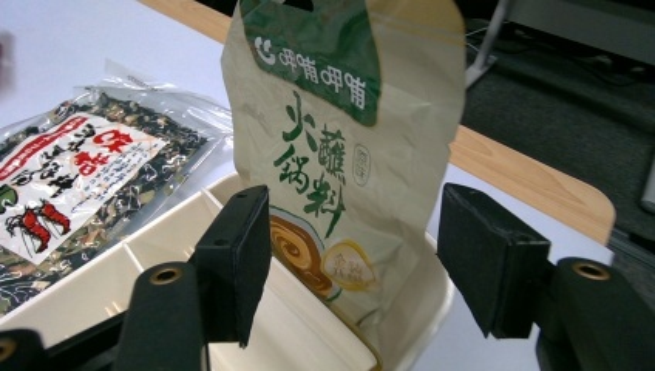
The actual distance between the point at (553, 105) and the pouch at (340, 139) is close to 1627 mm.
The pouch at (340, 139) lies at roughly 129 mm from the camera.
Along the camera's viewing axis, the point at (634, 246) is 1003 mm out.
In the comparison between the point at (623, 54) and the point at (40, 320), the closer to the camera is the point at (40, 320).
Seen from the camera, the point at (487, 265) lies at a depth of 76 mm.
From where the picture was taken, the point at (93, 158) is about 261 mm away.
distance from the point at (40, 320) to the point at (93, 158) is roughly 139 mm
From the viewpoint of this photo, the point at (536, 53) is 1664 mm away.
